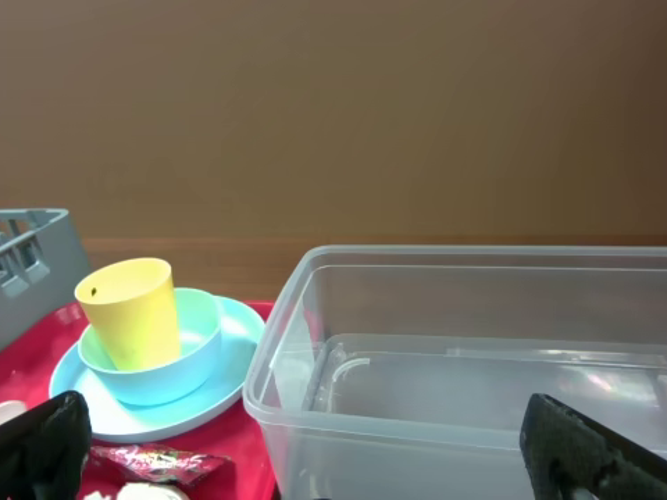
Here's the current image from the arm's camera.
[request] Taking the top-left corner as the origin, which would have the maximum y pixel coordinate, the red wrapper or the yellow cup?
[reply] the red wrapper
[request] If a hook dragged the yellow cup horizontally until it lined up with the picture's centre, would it move right or left?
[reply] right
[request] In an upside-down mirrored copy of this picture, flipped only top to bottom, which half holds the part of the light blue plate @ column 129, row 424: left or right?
[reply] left
[request] Relative to the red wrapper, does the gripper go toward or away from it when sliding slightly right in the camera's view?
[reply] away from
[request] If I pad the canvas so the light blue plate @ column 129, row 424 ends up centred, which side needs no padding, right or left?
[reply] right
[request] In the picture, is moving to the yellow cup from the centre a move towards or away from the right edge?
[reply] away from
